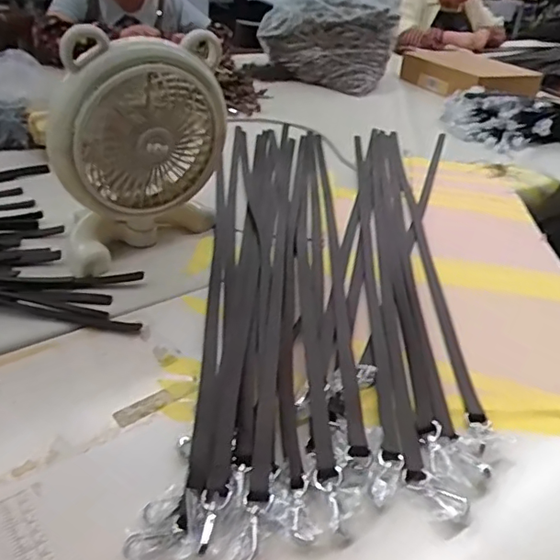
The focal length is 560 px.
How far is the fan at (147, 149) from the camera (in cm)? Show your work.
Opposite edges: (94, 25), (94, 276)
True span ≈ 32.8 cm
Span in pixels = 276 − 25 = 251 px
Depth = focal length × true span / span in pixels = 560 × 32.8 / 251 = 73.2 cm
